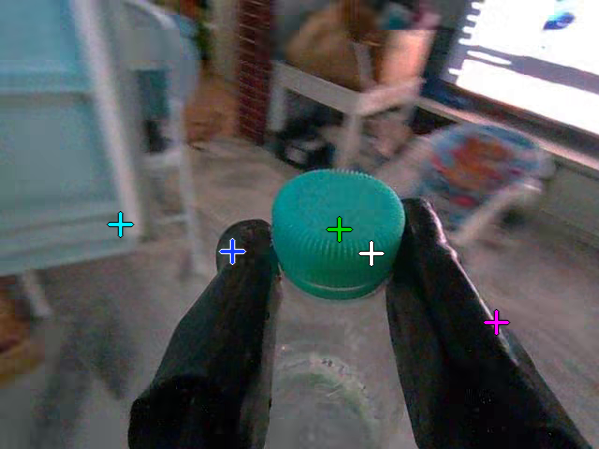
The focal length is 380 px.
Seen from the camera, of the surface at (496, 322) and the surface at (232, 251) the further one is the surface at (232, 251).
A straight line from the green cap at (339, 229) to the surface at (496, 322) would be 1.3 in long.
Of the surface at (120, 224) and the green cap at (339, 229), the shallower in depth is the green cap at (339, 229).
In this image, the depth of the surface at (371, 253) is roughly 2.9 in.
